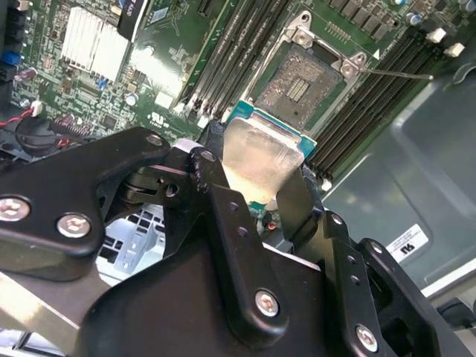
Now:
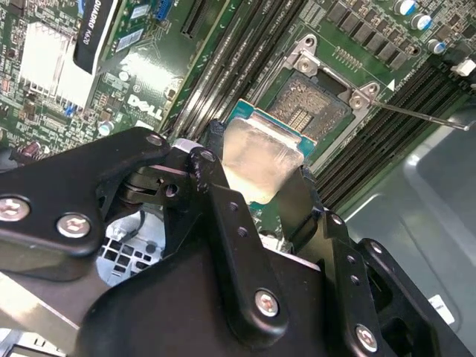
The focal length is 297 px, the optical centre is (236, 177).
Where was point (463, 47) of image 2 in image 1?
[435, 19]
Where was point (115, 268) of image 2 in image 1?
[138, 229]
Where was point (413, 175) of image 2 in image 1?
[400, 136]
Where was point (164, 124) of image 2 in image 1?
[183, 92]
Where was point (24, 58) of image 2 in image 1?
[65, 38]
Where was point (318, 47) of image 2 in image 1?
[313, 22]
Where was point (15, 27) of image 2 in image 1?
[59, 11]
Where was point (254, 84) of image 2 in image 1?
[259, 56]
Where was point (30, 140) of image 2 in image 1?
[66, 113]
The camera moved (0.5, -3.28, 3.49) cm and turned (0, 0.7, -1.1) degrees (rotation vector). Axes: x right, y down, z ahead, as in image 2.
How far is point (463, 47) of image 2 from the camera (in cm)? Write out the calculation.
In image 1: (435, 19)
Lens distortion: small
Corrected for the turn = (435, 19) rotated by (0, -0.7, 1.1) degrees = (433, 24)
Parallax in x = 433 - 463 = -30 px
Pixels from centre = 433 - 236 = 197 px
Depth = (focal length * move right - pixels from centre * move ahead) / parallax = (297 * 0.5 - 197 * 3.49) / (-30) = (148.5 - 687.53) / (-30) = -539.03 / (-30) = 18.0 cm
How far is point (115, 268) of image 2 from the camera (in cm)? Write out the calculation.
In image 1: (138, 229)
Lens distortion: small
Corrected for the turn = (138, 229) rotated by (0, -0.7, 1.1) degrees = (133, 227)
Parallax in y = 227 - 268 = -41 px
Pixels from centre = 227 - 177 = 50 px
Depth = (focal length * move down - pixels from centre * move ahead) / parallax = (297 * (-3.28) - 50 * 3.49) / (-41) = (-974.16 - 174.5) / (-41) = -1148.66 / (-41) = 28.0 cm
